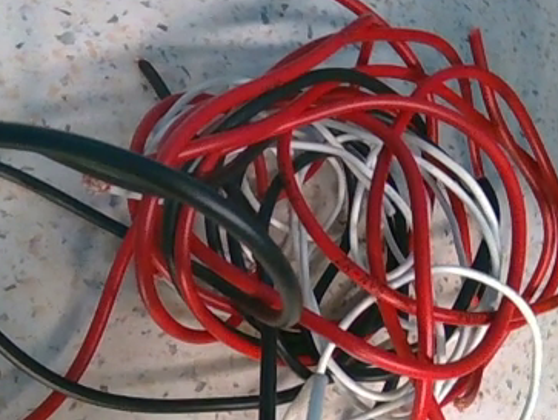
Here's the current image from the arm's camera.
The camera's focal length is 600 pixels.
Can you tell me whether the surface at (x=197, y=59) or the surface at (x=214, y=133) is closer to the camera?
the surface at (x=214, y=133)
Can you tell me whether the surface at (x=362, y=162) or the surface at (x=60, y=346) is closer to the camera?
the surface at (x=60, y=346)
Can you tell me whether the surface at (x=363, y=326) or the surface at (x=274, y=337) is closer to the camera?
the surface at (x=274, y=337)
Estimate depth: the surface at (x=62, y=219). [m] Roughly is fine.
about 0.14 meters
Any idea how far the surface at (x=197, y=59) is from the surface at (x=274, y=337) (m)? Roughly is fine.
about 0.08 meters
